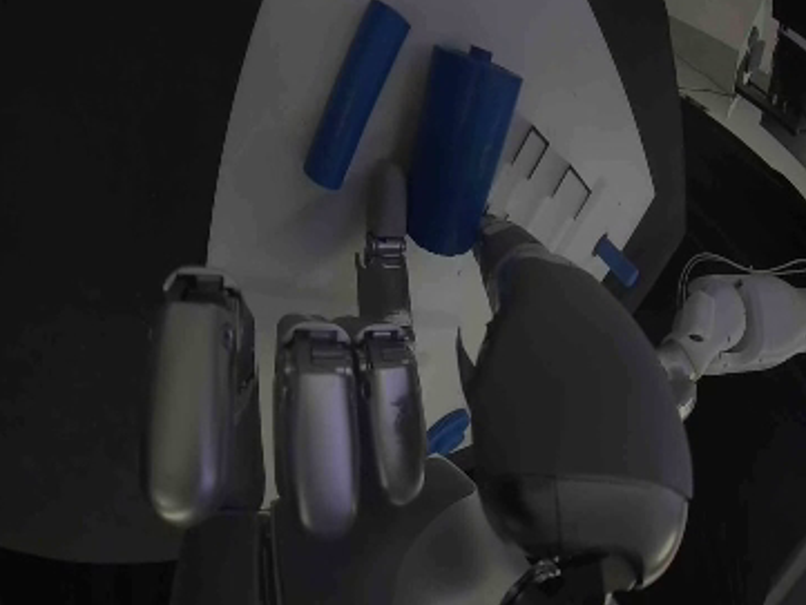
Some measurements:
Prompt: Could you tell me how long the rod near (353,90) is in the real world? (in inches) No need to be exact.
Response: About 2 inches.

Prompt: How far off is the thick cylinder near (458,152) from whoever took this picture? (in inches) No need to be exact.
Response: About 4 inches.

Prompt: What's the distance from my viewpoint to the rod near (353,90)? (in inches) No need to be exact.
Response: About 3 inches.

